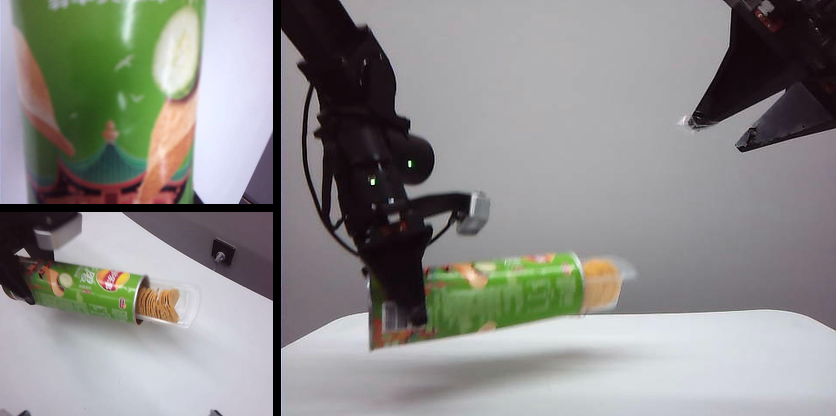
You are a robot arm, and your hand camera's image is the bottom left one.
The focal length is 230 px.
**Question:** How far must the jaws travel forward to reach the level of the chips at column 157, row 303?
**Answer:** 17.3 centimeters or so.

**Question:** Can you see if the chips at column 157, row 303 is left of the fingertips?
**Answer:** No.

